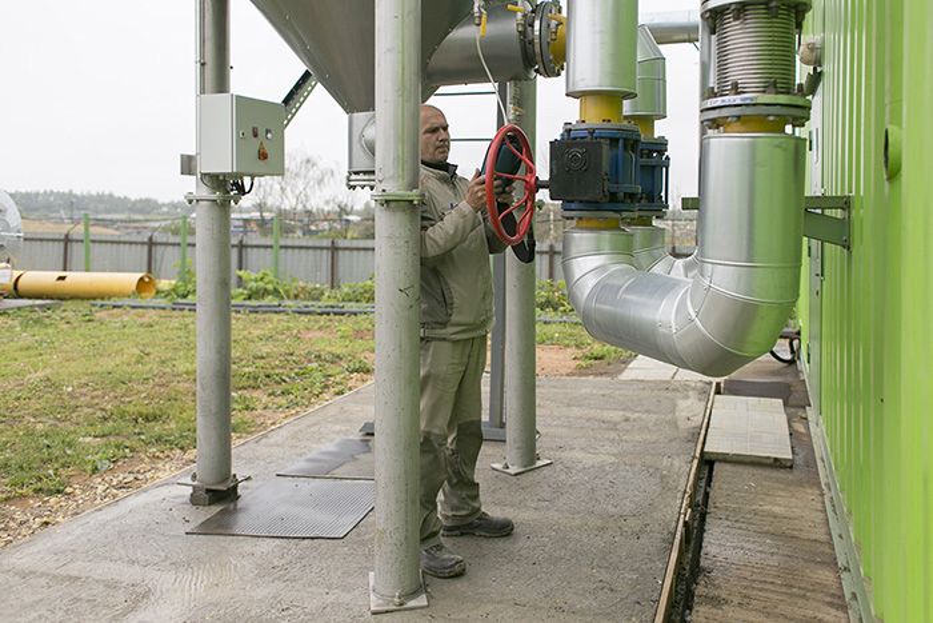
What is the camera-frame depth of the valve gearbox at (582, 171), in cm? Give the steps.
Edges: (579, 138), (579, 203)
Real size across the view: about 26.1 cm
Size in pixels = 203 - 138 = 65 px
Focal length: about 820 px
Distance = focal length * real size / size in pixels = 820 * 26.1 / 65 = 329.3 cm
